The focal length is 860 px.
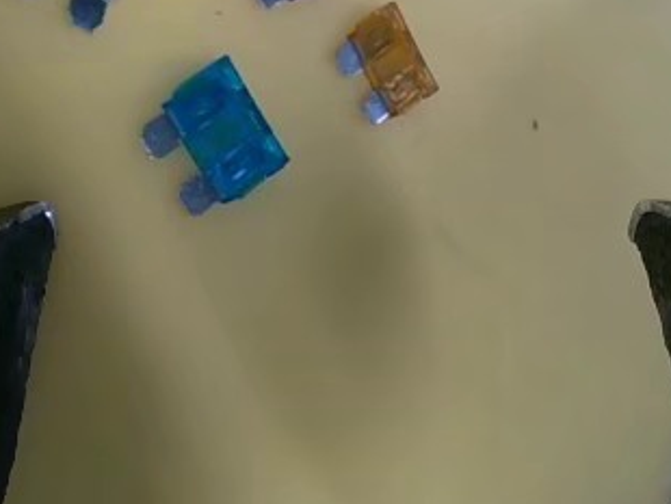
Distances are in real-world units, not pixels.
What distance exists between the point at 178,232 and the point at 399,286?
0.040m

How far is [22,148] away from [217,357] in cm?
3.6

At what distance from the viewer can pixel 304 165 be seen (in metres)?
0.129

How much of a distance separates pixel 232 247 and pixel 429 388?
40mm

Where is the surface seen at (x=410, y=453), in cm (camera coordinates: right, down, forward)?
(1.1, 2.9, 12.9)

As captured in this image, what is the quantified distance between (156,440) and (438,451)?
4.9 cm

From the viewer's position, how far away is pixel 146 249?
10.6 centimetres

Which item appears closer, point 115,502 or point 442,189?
point 115,502

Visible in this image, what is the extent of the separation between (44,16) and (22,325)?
3.9cm

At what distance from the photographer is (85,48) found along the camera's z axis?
4.02 inches

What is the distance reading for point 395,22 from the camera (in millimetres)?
147

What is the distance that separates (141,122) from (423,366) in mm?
58

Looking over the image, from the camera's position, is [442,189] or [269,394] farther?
[442,189]

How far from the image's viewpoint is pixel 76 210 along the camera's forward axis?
9.9cm

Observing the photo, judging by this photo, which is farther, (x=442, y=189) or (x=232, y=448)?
(x=442, y=189)

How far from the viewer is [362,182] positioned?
0.138 m

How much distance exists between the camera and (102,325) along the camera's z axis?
100mm

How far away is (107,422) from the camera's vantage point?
98mm

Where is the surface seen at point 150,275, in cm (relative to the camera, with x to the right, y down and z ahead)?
(-2.3, 0.3, 10.6)

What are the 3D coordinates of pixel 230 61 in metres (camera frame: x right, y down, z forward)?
(-0.015, -0.028, 0.121)

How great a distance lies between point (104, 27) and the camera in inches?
4.12
